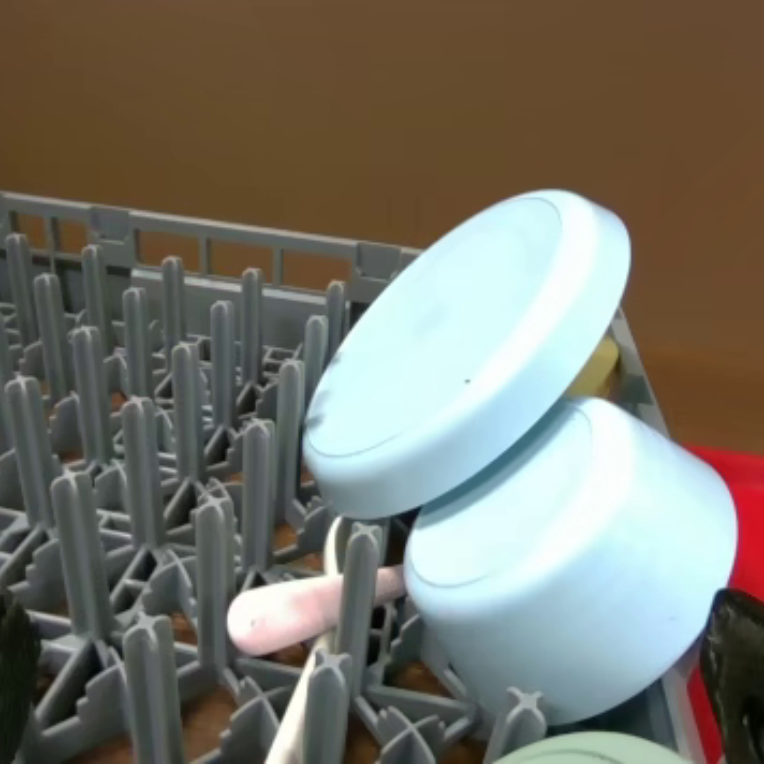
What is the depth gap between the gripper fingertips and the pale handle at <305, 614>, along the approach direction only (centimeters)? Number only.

10.8

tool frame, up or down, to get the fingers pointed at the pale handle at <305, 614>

down

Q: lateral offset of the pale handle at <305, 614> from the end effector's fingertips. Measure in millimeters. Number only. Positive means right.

-22

